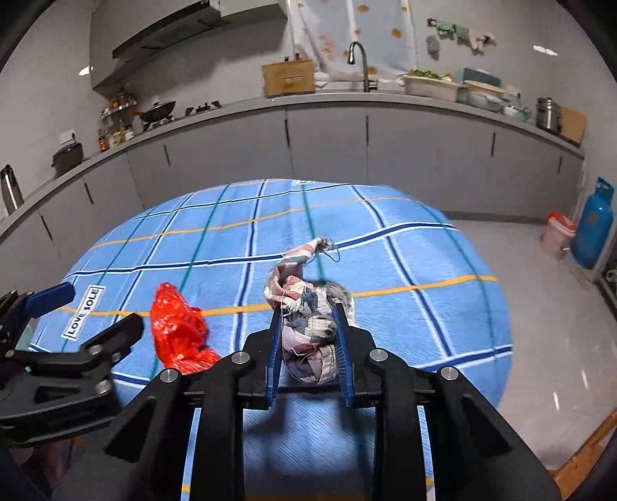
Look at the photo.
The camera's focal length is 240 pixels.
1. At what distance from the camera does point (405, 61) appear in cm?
123.2 centimetres
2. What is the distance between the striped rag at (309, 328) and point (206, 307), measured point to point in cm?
14.1 centimetres
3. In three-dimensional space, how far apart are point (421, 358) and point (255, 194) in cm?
35.8 centimetres
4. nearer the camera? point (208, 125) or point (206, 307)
point (206, 307)
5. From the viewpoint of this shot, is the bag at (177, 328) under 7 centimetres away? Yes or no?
no
